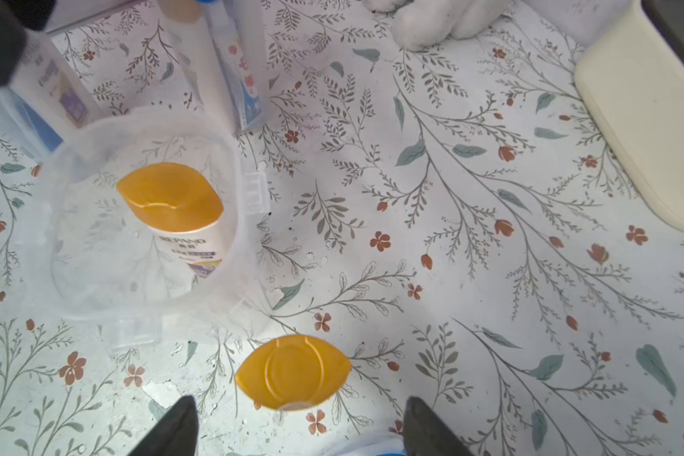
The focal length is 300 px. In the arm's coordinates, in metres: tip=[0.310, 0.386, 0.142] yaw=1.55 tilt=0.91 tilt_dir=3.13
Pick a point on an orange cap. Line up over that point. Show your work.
Orange cap: at (293, 372)
Where the gripper would land: (302, 414)
Gap right in the picture ≈ -0.003 m
Gap up in the picture ≈ 0.012 m
Picture right, in the arm's axes = (cos(yaw), sin(yaw)) = (cos(1.55), sin(1.55)) = (0.021, 1.000)
Picture up, in the arm's axes = (-sin(yaw), cos(yaw)) = (-1.000, 0.021)
Move = gap right × picture right + gap up × picture up = -0.003 × (0.021, 1.000) + 0.012 × (-1.000, 0.021) = (-0.012, -0.003) m
Goal = tip + move = (0.310, 0.386) + (-0.012, -0.003) = (0.298, 0.383) m
Distance to move = √((-0.012)² + (-0.003)²) = 0.012 m
Already lined up (within 0.02 m)? 0.012 < 0.02, so yes
